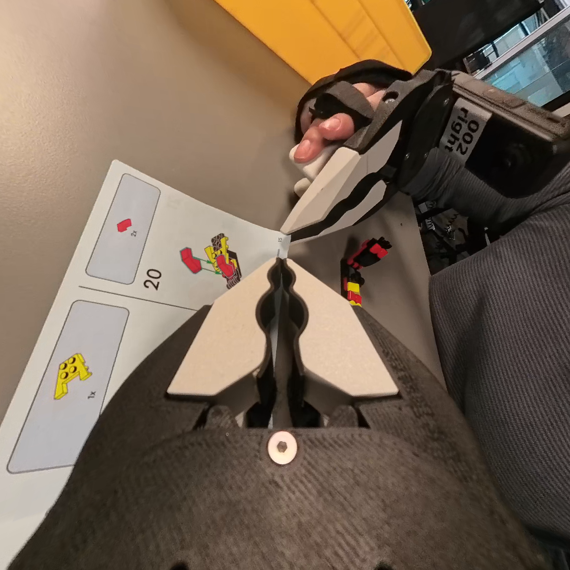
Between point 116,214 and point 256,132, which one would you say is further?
point 256,132

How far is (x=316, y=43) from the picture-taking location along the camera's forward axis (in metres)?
0.24

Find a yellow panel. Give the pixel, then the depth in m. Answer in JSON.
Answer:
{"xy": [323, 37], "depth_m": 0.235}

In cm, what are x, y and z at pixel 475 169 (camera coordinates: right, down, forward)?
(14.4, -8.7, 18.0)

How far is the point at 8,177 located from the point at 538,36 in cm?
621.1

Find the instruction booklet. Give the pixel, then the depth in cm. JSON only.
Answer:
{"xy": [148, 277], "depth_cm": 10.8}

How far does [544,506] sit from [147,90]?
447 millimetres

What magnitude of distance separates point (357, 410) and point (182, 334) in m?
0.06

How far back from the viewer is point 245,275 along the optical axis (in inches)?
5.66

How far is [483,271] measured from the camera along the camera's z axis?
307mm

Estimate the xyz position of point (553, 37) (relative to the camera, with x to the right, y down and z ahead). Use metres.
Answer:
(3.899, -3.593, 3.468)

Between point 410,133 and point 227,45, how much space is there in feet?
0.55

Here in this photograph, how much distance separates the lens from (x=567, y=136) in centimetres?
13.3

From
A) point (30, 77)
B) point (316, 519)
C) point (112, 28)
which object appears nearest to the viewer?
point (316, 519)

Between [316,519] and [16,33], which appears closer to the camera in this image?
[316,519]

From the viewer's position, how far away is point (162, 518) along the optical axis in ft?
0.14

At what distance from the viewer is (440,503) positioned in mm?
43

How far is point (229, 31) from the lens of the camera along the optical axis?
20.7 cm

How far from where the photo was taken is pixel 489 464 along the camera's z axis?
0.24m
